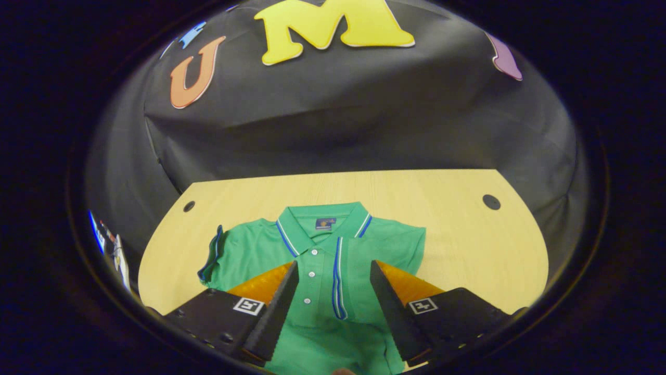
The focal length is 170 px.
Input: Camera distance of the collar at <361, 216>? Tell me briefly.
Output: Estimated at 11.6 in.
Input: distance camera the shirt at <322, 271>
Tell me briefly.
Output: Estimated at 8.5 in.
Input: I'd like the distance from the camera to the point at <354, 118>. Answer in a sentence.
Output: It's 13.6 in away.
Input: Estimate the true distance between the collar at <361, 216> and the wooden table at <468, 229>. Answer in a sentence.
Output: The distance is about 8.5 in.
Input: Checking: how far is the wooden table at <468, 229> from my camera right now? Tell me briefly.
Output: Roughly 9.1 in.
Input: Give an estimate of the distance between the shirt at <322, 271> and the point at <299, 296>. Tell me briefly.
Output: Looks like 2.2 in.
Input: From where the camera stands, is the point at <289, 145> or the point at <452, 208> closer? Answer in a sentence.
Output: That's the point at <452, 208>.
Input: Depth check: is the point at <304, 210> in front of the point at <299, 296> from the camera's point of view? Answer yes or no.
Output: No.
